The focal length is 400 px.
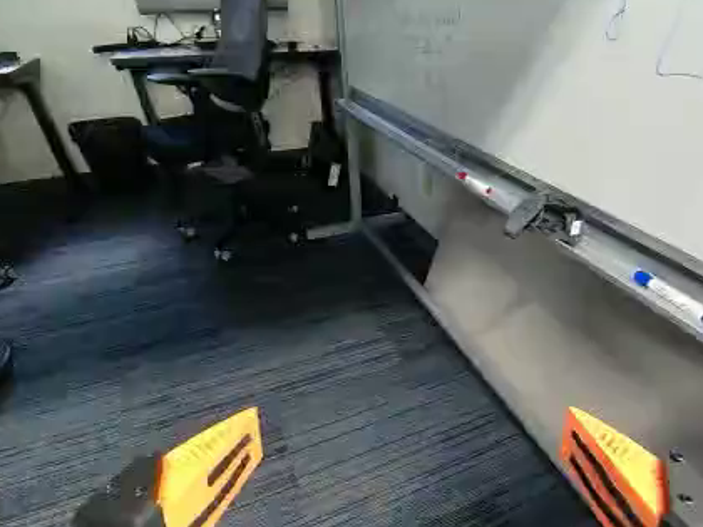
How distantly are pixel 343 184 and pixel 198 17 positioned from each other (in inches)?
49.01

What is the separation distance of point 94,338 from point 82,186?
5.497 ft

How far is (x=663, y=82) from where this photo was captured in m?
0.54

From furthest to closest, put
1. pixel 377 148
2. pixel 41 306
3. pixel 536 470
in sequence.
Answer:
pixel 377 148 → pixel 41 306 → pixel 536 470

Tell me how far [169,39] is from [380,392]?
257.6cm

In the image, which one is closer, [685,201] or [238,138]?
[685,201]

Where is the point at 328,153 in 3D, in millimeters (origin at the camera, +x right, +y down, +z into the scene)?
(-131, -706, 2802)

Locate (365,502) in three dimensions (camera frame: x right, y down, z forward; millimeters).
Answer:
(32, 605, 933)

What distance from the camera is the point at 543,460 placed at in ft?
3.21

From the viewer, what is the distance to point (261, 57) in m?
1.89

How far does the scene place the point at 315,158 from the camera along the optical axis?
297.7cm

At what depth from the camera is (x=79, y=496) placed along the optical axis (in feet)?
3.40

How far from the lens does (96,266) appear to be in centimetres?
206.9

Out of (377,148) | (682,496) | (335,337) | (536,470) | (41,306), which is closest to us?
(682,496)

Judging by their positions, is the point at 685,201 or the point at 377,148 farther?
the point at 377,148

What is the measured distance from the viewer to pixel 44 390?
1.38 meters

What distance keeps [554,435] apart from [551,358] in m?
0.21

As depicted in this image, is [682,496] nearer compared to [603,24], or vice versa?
[682,496]

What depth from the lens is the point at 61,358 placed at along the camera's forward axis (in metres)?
1.51

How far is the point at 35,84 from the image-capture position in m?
2.67

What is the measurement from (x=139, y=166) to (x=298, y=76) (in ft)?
3.96

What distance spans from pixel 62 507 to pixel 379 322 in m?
1.08

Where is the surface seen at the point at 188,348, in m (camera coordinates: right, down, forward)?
(-0.589, 0.316, 1.508)
